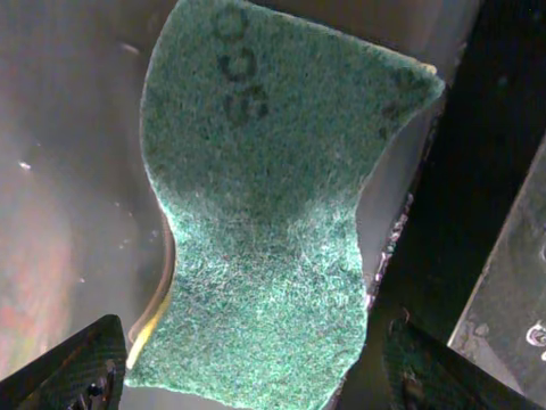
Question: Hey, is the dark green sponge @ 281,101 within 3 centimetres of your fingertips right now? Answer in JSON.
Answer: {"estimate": false}

